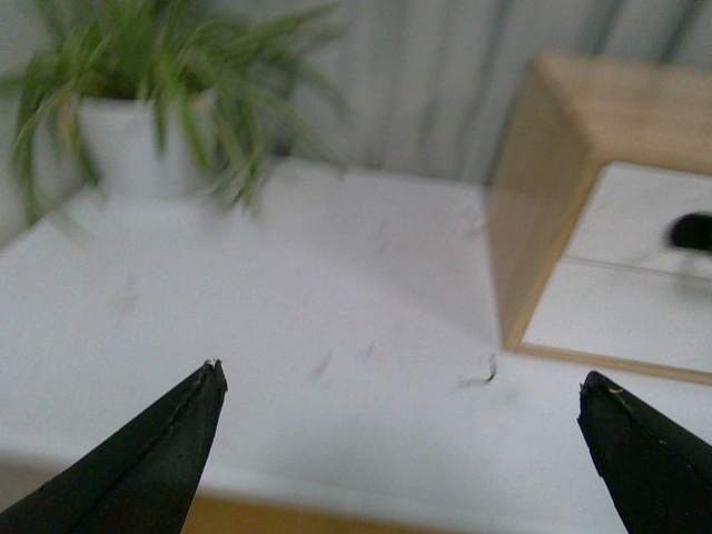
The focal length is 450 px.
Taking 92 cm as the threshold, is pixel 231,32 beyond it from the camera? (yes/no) No.
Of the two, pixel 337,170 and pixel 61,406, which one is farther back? pixel 337,170
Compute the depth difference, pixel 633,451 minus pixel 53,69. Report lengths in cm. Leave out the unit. -36.2
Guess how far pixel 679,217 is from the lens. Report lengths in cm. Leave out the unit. 30.3
